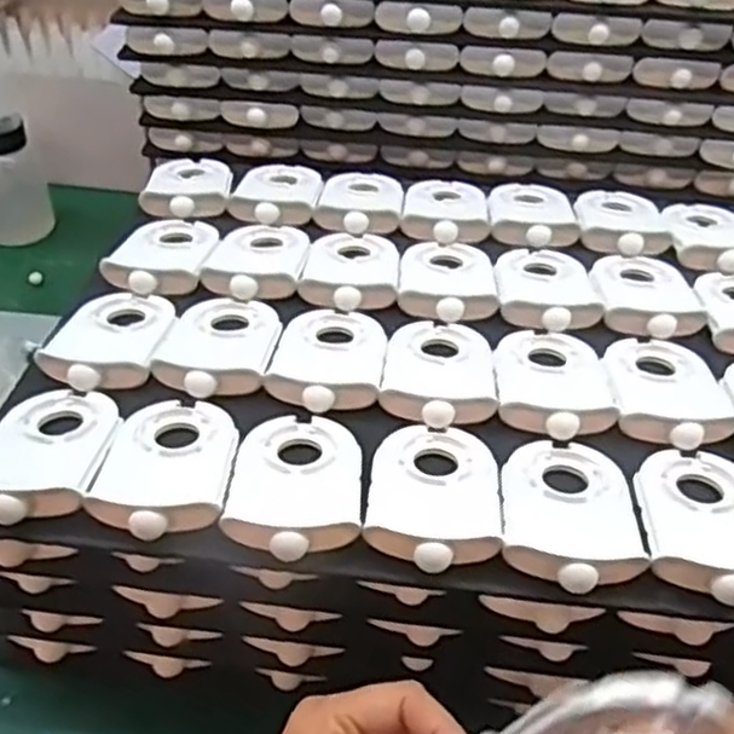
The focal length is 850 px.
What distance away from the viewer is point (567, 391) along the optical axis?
0.44 meters

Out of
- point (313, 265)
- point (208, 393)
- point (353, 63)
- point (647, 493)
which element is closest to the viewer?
point (647, 493)

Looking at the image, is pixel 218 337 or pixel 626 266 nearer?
pixel 218 337

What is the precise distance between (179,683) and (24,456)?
0.14 meters

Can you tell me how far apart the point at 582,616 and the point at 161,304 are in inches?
11.39

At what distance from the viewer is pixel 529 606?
37.0 centimetres

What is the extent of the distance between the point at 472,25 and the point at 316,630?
0.41 m

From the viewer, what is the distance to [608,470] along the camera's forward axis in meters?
0.40

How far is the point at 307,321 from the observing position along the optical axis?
1.599 feet

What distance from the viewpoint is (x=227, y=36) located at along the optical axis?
61.8 cm

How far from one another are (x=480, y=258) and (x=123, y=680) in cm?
32.4

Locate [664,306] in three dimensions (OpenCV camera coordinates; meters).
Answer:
(0.175, -0.035, 0.498)

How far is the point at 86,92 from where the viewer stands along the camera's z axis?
0.80 meters

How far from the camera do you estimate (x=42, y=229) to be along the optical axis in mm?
797

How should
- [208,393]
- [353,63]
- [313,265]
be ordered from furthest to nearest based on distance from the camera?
[353,63], [313,265], [208,393]

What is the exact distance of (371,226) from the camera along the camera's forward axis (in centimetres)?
57.9

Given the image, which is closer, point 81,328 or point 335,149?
point 81,328

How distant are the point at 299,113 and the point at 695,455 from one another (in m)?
0.40

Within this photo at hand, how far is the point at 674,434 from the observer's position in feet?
1.36

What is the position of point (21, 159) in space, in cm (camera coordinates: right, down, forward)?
(-31.2, -18.7, 77.1)

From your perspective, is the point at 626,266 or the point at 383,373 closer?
the point at 383,373

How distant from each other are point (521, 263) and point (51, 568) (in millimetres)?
331

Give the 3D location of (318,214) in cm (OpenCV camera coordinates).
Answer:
(-3.3, -10.3, 57.5)
